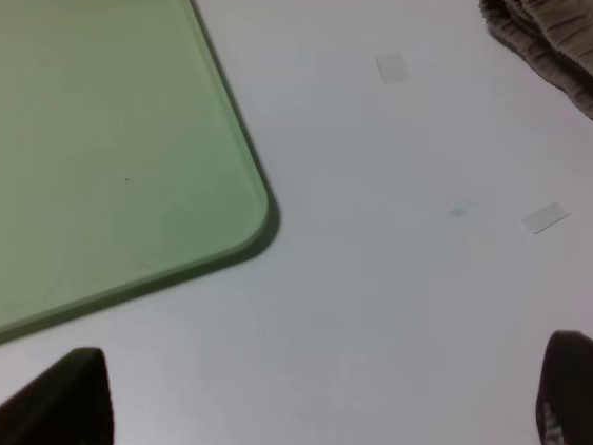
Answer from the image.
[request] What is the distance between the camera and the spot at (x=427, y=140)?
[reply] 0.437m
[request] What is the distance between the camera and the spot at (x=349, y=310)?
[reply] 0.376m
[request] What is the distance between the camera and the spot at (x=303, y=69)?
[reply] 0.482m
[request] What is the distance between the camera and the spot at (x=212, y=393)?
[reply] 0.356m
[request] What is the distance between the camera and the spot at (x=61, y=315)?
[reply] 0.389m
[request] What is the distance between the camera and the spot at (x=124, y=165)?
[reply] 0.443m
